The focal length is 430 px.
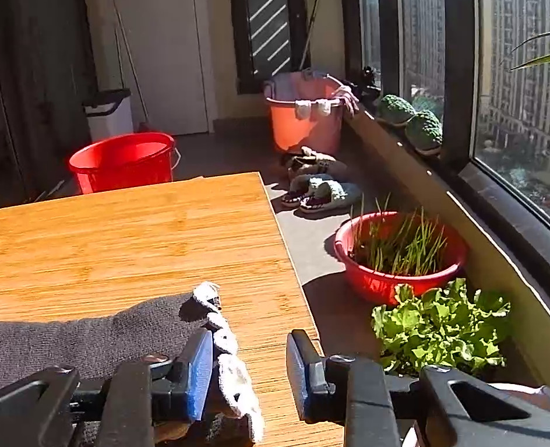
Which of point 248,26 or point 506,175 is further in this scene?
point 248,26

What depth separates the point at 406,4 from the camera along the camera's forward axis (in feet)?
5.211

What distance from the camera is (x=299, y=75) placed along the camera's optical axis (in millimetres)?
2227

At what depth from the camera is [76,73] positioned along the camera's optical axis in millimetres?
2130

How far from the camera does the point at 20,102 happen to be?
1544 millimetres

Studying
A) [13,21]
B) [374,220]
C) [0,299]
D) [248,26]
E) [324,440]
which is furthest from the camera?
[248,26]

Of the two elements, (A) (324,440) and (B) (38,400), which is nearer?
(B) (38,400)

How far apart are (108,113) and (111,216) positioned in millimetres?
1686

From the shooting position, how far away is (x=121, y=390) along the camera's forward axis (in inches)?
3.08

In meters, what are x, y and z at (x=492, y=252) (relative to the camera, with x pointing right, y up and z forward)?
(0.496, -0.061, 0.908)

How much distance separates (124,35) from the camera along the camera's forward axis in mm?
2221

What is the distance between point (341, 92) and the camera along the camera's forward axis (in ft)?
6.704

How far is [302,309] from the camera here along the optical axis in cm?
26.6

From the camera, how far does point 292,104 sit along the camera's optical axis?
6.227 ft

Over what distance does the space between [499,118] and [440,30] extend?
502 millimetres

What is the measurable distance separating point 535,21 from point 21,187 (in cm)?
194.3

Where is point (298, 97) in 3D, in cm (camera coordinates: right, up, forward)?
(12.4, 65.3, 220.6)

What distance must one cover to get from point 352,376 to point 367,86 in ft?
7.186

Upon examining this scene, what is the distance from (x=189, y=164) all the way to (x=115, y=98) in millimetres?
492

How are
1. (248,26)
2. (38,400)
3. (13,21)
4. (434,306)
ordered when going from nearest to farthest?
(38,400)
(434,306)
(13,21)
(248,26)

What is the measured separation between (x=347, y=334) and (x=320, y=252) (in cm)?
35.8

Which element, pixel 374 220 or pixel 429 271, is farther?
pixel 374 220

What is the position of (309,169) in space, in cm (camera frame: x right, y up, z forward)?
(13.9, 21.6, 173.2)
